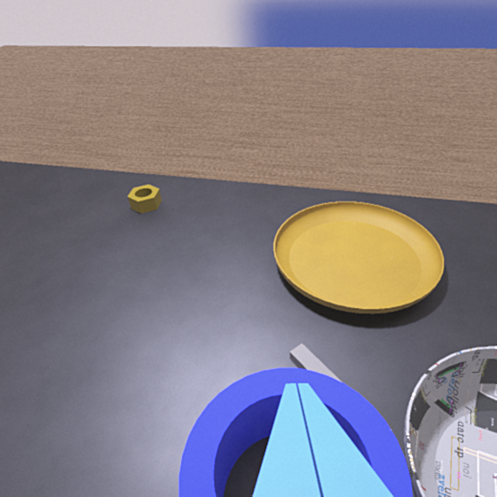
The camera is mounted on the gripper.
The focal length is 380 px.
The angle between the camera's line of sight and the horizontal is 40°.
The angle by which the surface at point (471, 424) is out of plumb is 90°.
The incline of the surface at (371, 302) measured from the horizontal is 1°.
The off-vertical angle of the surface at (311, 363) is 90°.
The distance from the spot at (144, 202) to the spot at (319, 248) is 20.5 cm.
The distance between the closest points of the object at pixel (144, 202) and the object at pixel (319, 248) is 15.4 cm.
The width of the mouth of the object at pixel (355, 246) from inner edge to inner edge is 14.8 cm.
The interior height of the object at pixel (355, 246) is 1.5 cm.
